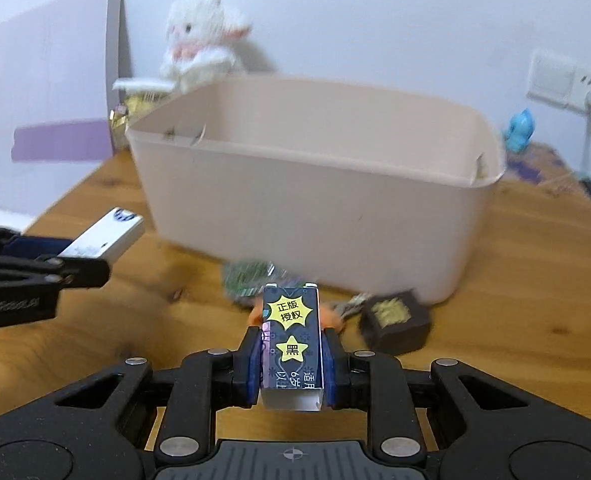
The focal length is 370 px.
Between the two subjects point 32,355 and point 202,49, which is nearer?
point 32,355

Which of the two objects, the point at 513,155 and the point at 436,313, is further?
the point at 513,155

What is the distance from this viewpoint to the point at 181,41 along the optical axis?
21.41 inches

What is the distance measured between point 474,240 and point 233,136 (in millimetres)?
316

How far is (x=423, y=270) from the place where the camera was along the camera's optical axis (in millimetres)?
252

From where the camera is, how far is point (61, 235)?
0.371m

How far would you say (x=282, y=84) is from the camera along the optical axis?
0.408 meters

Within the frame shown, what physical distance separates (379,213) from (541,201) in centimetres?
34.2

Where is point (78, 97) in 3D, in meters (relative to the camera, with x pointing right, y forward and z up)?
(-0.460, 0.663, 0.308)

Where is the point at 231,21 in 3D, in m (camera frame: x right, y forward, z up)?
(-0.104, 0.537, 0.360)

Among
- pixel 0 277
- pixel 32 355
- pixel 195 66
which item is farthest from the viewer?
pixel 195 66

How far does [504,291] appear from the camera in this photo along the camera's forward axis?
0.298m

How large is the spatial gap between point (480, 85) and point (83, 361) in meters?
0.708

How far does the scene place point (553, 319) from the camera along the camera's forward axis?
0.270 metres

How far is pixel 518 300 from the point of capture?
0.290m

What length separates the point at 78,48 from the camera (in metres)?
0.616

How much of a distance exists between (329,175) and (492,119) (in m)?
0.555

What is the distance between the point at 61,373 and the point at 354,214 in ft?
0.802

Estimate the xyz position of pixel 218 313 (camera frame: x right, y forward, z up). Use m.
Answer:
(-0.060, 0.285, -0.057)

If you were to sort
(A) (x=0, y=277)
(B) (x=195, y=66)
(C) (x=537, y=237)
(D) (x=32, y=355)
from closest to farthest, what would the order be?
(A) (x=0, y=277)
(D) (x=32, y=355)
(C) (x=537, y=237)
(B) (x=195, y=66)

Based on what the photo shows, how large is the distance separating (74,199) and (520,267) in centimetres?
53.3

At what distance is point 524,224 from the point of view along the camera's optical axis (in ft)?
1.256

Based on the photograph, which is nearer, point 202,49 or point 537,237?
point 537,237
